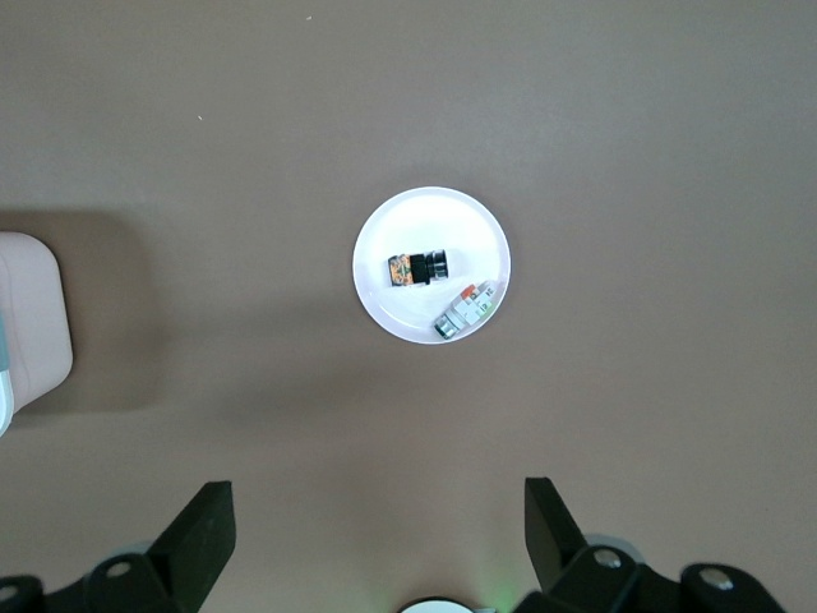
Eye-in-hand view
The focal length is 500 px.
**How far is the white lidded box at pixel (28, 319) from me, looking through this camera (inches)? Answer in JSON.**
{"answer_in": 20.8}

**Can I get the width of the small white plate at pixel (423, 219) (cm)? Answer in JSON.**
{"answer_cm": 18.5}

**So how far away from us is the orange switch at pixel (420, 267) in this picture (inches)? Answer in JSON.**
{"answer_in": 22.3}

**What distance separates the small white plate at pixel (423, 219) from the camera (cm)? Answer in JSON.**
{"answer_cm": 58.2}

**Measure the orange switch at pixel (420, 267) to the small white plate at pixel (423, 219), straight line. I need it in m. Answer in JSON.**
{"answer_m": 0.061}

